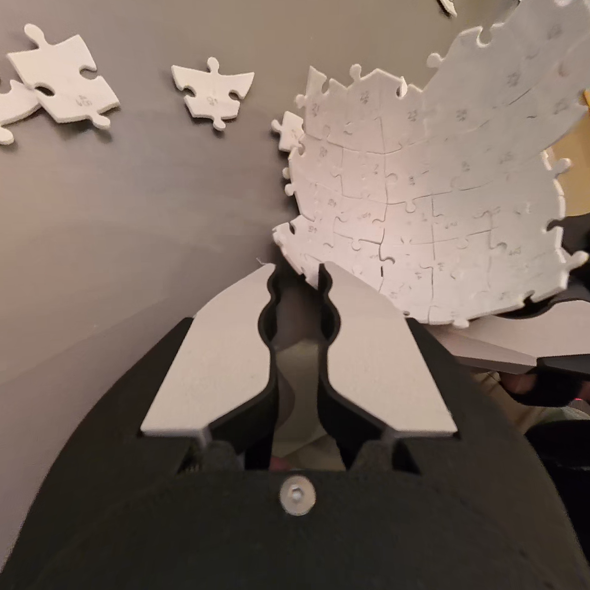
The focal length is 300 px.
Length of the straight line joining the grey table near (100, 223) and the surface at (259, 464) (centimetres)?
It's about 11.8 cm.
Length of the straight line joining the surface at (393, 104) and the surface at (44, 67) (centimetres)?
It's about 13.8 cm.
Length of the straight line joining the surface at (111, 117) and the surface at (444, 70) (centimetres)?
It's about 13.9 cm.
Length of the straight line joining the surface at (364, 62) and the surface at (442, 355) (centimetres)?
It's about 21.7 cm.
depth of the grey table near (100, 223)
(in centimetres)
Roughly 11.3 cm from the viewpoint.
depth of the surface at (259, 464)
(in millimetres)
Estimated at 130 mm.
